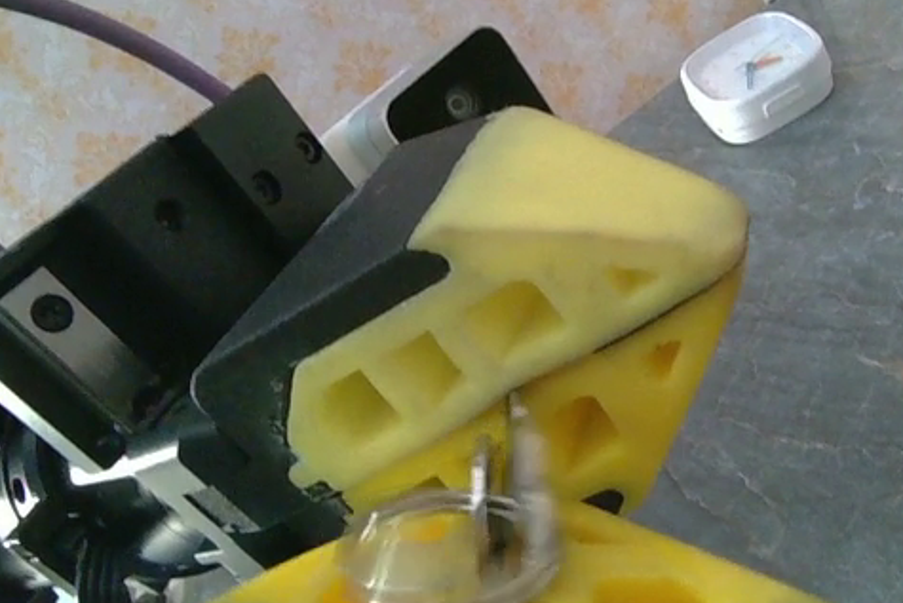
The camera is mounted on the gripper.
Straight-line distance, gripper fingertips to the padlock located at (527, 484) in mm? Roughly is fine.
13 mm
